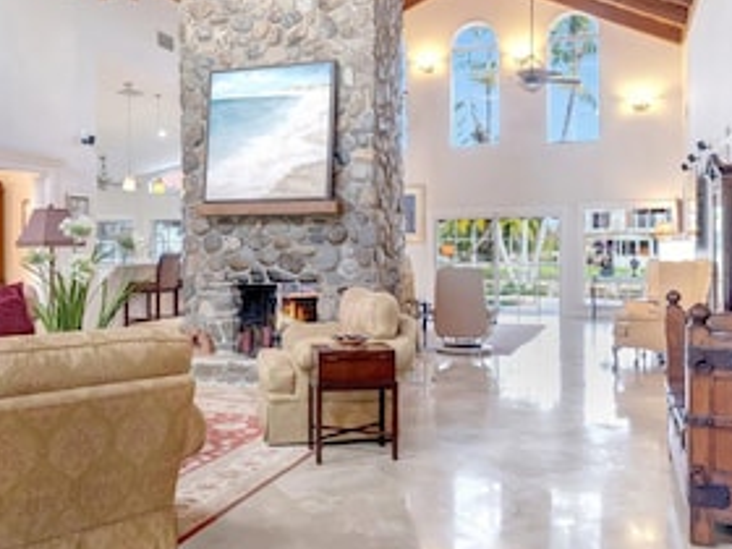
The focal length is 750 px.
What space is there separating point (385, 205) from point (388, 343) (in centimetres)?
228

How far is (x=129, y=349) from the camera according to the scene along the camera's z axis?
2.54 meters

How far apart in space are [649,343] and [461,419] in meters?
2.74

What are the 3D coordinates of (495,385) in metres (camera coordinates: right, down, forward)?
(1.09, 0.93, 6.47)

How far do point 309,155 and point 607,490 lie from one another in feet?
12.4

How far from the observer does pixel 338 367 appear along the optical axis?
432cm

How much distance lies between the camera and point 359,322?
4.99 m

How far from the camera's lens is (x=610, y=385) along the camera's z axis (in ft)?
21.4

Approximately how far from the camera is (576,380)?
6.73m

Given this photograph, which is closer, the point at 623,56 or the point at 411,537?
the point at 411,537

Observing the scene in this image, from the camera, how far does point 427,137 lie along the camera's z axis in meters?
12.5

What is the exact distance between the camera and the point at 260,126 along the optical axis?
660cm

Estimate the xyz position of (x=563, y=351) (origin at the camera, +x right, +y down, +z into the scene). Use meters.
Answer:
(2.17, 0.84, 8.46)

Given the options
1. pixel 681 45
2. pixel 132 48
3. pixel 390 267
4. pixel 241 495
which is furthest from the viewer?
pixel 681 45

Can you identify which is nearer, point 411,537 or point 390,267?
point 411,537

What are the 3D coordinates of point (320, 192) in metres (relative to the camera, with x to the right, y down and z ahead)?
(-0.41, -0.72, 6.41)

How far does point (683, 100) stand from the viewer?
10810 mm

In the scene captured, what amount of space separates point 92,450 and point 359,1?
5.01m

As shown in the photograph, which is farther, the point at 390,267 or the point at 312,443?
the point at 390,267

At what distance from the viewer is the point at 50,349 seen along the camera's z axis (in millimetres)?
2367

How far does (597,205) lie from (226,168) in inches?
273

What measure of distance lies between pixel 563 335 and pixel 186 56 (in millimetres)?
5850

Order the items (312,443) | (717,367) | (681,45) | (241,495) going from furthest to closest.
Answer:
(681,45), (312,443), (241,495), (717,367)
